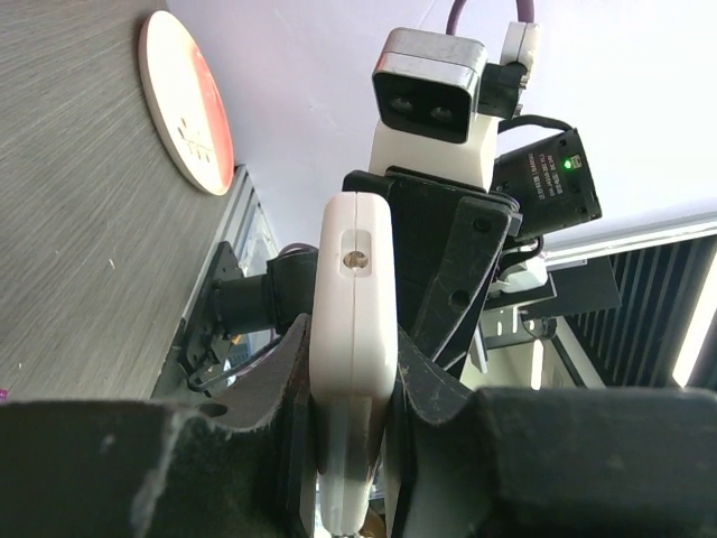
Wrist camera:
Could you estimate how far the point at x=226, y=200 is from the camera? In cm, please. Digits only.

60.7

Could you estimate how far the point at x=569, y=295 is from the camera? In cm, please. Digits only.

98.3

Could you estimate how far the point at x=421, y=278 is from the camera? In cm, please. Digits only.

20.4

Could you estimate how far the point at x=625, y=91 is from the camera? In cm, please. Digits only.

66.3

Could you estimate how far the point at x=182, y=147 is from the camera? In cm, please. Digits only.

47.4

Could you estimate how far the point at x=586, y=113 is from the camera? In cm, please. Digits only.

68.2

